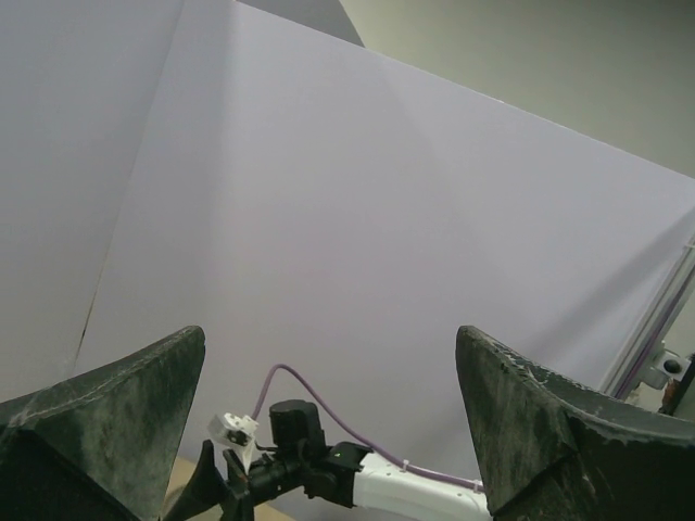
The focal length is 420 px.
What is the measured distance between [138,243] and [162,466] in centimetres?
91.2

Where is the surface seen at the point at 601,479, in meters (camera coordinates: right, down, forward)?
(0.038, 0.033, 0.064)

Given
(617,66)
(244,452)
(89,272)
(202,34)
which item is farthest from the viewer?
(617,66)

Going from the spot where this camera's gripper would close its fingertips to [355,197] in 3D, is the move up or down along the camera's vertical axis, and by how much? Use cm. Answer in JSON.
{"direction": "up", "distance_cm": 15.3}

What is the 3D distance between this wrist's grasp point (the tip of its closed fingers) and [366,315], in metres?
0.690

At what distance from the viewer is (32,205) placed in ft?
2.354

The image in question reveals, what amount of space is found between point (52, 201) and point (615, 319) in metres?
1.037

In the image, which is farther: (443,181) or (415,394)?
(415,394)

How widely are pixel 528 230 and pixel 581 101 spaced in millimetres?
1750

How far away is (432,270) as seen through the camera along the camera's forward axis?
0.797 metres

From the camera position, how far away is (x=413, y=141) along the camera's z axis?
76.5 centimetres

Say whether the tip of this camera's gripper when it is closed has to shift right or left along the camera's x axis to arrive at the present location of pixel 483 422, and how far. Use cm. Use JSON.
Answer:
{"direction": "right", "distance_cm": 4.5}

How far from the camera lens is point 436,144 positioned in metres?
0.758

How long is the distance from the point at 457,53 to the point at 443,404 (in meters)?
2.001

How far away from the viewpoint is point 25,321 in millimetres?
807

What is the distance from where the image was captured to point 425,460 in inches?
33.29

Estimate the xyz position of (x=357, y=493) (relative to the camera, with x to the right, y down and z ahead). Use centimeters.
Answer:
(0.7, 31.1, 57.0)

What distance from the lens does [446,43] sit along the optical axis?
7.288ft

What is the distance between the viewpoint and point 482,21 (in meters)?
2.171

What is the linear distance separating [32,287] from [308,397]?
57.4cm

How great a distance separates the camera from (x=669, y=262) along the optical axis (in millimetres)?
728

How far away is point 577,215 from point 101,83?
87.3 centimetres

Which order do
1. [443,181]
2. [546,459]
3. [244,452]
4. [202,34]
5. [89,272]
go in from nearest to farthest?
[546,459]
[244,452]
[443,181]
[202,34]
[89,272]

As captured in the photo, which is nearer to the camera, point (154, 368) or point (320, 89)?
point (154, 368)

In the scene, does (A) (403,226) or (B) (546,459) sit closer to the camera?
(B) (546,459)

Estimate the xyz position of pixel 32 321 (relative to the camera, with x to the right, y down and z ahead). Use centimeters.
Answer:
(-63.4, 11.4, 82.4)

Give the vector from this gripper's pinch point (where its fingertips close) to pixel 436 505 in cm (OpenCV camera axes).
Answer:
(11.4, 28.3, 38.7)
